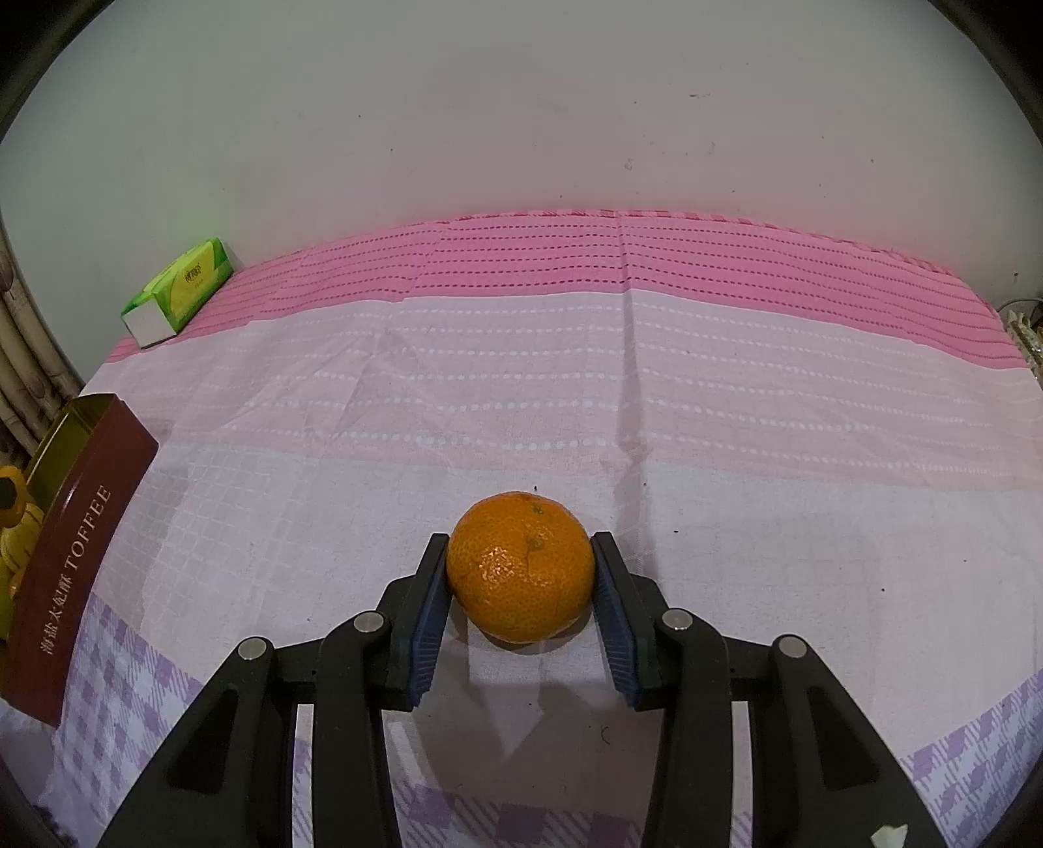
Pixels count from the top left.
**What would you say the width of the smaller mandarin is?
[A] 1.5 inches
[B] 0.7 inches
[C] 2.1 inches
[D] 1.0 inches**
A

